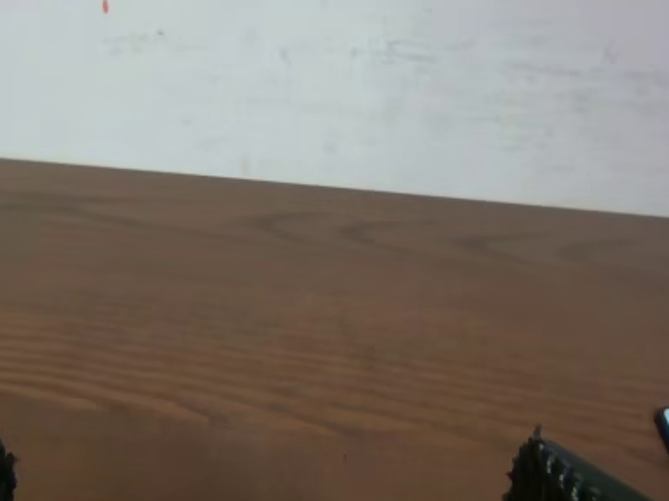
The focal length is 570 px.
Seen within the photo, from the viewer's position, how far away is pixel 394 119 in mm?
593

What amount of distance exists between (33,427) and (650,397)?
37.8 cm

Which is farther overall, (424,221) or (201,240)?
(424,221)

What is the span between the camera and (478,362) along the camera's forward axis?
392mm

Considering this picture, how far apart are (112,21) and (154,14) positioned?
0.140 feet

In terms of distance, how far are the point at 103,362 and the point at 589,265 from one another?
42.3cm

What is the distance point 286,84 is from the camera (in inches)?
22.46

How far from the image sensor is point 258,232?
0.52 m

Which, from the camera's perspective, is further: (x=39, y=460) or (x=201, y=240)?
(x=201, y=240)

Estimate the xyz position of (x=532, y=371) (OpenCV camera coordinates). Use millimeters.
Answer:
(130, 81, 393)

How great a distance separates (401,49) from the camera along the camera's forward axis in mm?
559

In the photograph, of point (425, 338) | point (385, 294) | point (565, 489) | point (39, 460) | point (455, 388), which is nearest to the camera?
point (565, 489)

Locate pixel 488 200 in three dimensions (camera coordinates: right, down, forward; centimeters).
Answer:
(16.4, -5.3, 63.8)

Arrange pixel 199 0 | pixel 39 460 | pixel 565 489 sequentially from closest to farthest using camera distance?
1. pixel 565 489
2. pixel 39 460
3. pixel 199 0

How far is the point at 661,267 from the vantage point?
0.55 meters

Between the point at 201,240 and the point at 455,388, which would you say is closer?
the point at 455,388

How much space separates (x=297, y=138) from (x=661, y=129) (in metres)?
0.37

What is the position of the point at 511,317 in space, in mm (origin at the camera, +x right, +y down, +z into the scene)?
(132, 51, 446)

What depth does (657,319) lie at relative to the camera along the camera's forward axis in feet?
1.54

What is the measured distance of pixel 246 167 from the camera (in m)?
0.61

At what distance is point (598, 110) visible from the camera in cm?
59.7

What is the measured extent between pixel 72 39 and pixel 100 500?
1.505ft

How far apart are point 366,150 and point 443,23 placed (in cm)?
14.0
